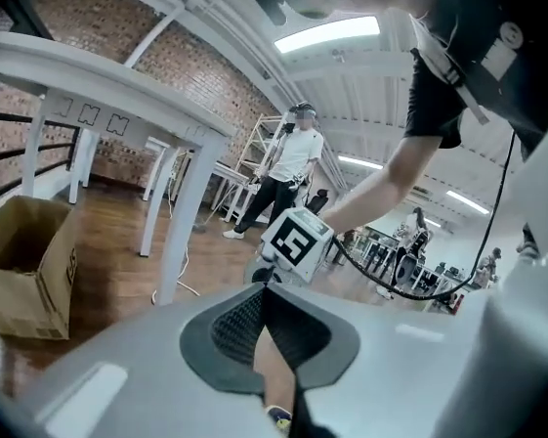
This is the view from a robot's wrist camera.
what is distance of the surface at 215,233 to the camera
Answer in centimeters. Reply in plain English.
Relative to the camera, the surface at 215,233 sits at a depth of 167 cm.
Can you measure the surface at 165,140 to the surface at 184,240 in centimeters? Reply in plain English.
The estimated distance from the surface at 184,240 to the surface at 165,140 is 59 cm.
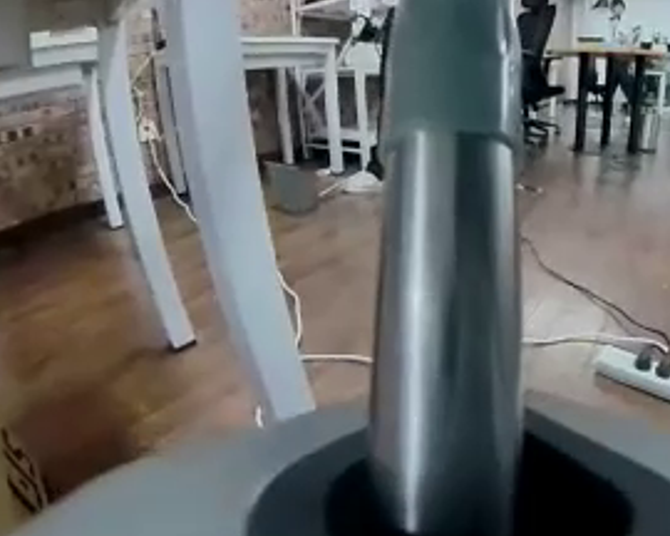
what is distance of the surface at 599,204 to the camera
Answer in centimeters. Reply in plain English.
Relative to the camera, the surface at 599,204 sits at a depth of 133 cm.
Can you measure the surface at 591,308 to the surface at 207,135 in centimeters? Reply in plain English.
The estimated distance from the surface at 207,135 to the surface at 591,308 is 88 cm.
